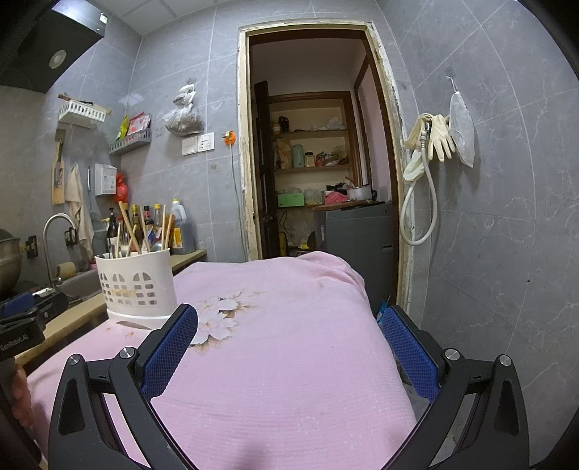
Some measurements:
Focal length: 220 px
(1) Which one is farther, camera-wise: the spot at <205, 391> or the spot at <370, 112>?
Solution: spot at <370, 112>
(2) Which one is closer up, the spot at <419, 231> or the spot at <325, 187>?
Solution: spot at <419, 231>
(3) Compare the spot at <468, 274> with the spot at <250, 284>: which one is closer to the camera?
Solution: spot at <250, 284>
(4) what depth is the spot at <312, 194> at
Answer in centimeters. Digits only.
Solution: 217.3
